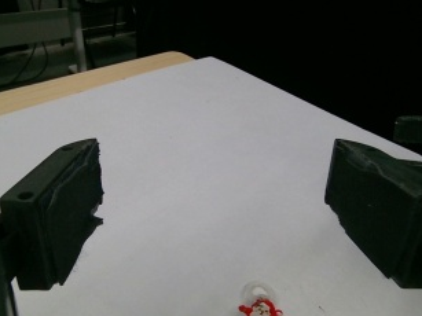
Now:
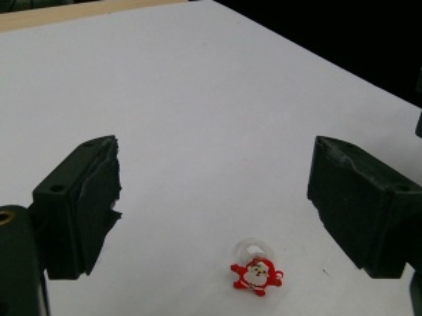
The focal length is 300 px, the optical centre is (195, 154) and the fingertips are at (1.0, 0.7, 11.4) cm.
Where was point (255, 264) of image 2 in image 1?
[258, 304]
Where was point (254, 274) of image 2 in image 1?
[258, 313]
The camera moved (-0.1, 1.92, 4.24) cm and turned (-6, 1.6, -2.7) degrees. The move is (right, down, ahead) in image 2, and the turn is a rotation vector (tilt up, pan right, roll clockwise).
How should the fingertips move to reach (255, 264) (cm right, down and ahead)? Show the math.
Match in image 1: (258, 304)
Lens distortion: small
Corrected for the turn = (258, 304) rotated by (6, -1.6, 2.7) degrees = (241, 268)
Shift in x = 241 - 255 = -14 px
Pixels from centre = 241 - 195 = 46 px
Depth = (focal length * move right - pixels from centre * move ahead) / shift = (300 * (-0.1) - 46 * 4.24) / (-14) = (-30 - 195.04) / (-14) = -225.04 / (-14) = 16.1 cm
Right of the camera = (x - centre x) * depth / focal length = (255 - 195) * 16.1 / 300 = 3.2 cm
Down from the camera = (y - centre y) * depth / focal length = (264 - 154) * 16.1 / 300 = 5.9 cm
Offset = (right, down, depth) - fingertips = (3.2, 5.9, 16.1) - (1.0, 0.7, 11.4) = (2.2, 5.2, 4.7) cm
Between the fingers? no
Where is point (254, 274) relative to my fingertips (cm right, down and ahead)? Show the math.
Match in image 1: (258, 313)
Lens distortion: small
Corrected for the turn = (258, 313) rotated by (6, -1.6, 2.7) degrees = (240, 276)
Shift in x = 240 - 254 = -14 px
Pixels from centre = 240 - 195 = 45 px
Depth = (focal length * move right - pixels from centre * move ahead) / shift = (300 * (-0.1) - 45 * 4.24) / (-14) = (-30 - 190.8) / (-14) = -220.8 / (-14) = 15.8 cm
Right of the camera = (x - centre x) * depth / focal length = (254 - 195) * 15.8 / 300 = 3.1 cm
Down from the camera = (y - centre y) * depth / focal length = (274 - 154) * 15.8 / 300 = 6.3 cm
Offset = (right, down, depth) - fingertips = (3.1, 6.3, 15.8) - (1.0, 0.7, 11.4) = (2.1, 5.6, 4.4) cm
Between the fingers? no
